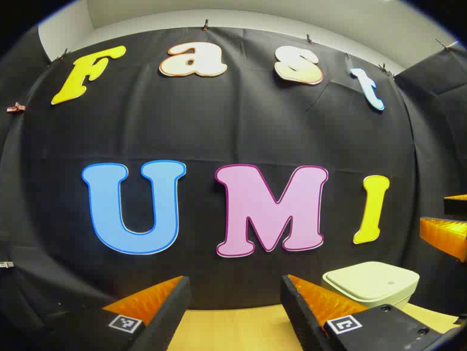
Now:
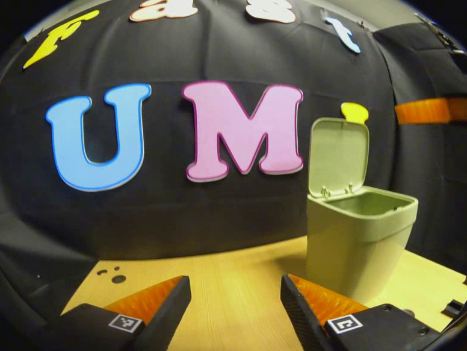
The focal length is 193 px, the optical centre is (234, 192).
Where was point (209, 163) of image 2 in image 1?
[238, 243]
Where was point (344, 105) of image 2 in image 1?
[366, 179]
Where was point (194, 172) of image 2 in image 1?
[223, 250]
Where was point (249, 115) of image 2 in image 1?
[276, 199]
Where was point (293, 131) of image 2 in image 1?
[316, 213]
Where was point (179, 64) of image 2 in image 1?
[211, 139]
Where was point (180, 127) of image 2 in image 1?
[212, 206]
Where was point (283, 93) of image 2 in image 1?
[309, 174]
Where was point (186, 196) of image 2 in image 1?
[214, 267]
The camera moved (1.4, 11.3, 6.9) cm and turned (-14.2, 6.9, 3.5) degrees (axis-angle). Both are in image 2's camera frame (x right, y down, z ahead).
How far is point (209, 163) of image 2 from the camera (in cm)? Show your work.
Same point in image 1: (238, 243)
Lens distortion: too large to triangulate
Depth: about 50.8 cm
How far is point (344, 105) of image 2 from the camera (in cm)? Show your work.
Same point in image 1: (366, 179)
Lens distortion: too large to triangulate
Depth: about 55.8 cm
